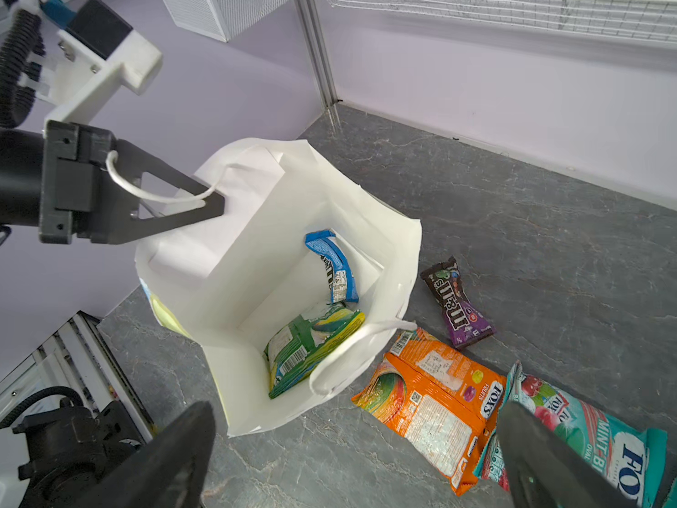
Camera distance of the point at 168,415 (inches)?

around 18.5 in

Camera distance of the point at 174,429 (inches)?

around 3.2 in

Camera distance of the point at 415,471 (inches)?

around 14.2 in

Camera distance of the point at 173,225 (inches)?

around 9.3 in

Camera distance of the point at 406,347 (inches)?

around 16.2 in

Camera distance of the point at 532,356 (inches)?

around 15.6 in

